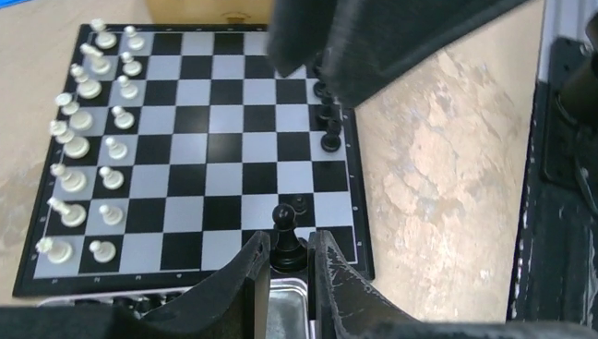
> How much further away from here is the black pawn near (286, 224) than the surface at (329, 286), in millimetres?
Approx. 40 millimeters
> Quick one: depth of the surface at (222, 270), in millimetres?
Approx. 107 millimeters
> Camera distance of the surface at (516, 308), in millimetres?
Approx. 327 millimeters
> How far are the surface at (329, 286) and the black pawn near (286, 224) from each other, in millimetres?
Approx. 42 millimeters
> How far is the surface at (209, 83) from where the picture was taken, in millimetres?
Approx. 401 millimeters
